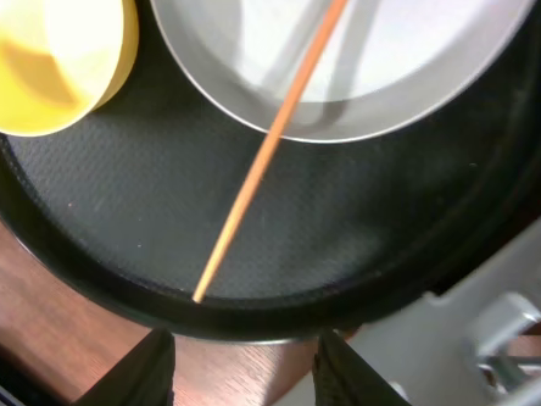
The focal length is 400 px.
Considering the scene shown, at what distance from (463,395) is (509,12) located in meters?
0.182

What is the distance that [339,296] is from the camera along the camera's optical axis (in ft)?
0.841

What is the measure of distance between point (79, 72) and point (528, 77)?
25.5 cm

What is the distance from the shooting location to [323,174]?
24.0 centimetres

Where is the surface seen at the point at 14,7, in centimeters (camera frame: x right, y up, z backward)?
(-15.7, 12.0, -22.9)

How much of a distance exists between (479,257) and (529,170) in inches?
2.10

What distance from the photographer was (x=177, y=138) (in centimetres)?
24.5

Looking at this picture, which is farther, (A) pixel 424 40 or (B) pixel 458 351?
(A) pixel 424 40

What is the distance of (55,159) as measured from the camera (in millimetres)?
257

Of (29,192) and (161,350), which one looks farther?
(29,192)

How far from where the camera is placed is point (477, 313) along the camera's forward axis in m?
0.195

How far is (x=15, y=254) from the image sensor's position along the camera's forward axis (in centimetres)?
28.4

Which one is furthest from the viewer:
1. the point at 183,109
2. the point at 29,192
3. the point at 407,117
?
the point at 29,192

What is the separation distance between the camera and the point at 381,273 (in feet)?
0.820

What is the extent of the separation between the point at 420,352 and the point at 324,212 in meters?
0.092

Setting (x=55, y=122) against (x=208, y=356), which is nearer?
(x=55, y=122)

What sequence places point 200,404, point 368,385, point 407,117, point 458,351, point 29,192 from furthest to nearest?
point 200,404 → point 29,192 → point 407,117 → point 458,351 → point 368,385

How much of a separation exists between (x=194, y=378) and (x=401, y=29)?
0.268 metres

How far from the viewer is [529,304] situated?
177mm

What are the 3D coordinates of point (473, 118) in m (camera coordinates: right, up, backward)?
(0.110, 0.046, -0.222)

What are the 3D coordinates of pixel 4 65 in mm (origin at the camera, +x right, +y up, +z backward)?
(-161, 83, -226)

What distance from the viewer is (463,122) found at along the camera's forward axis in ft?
0.732

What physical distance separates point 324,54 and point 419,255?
0.130 metres
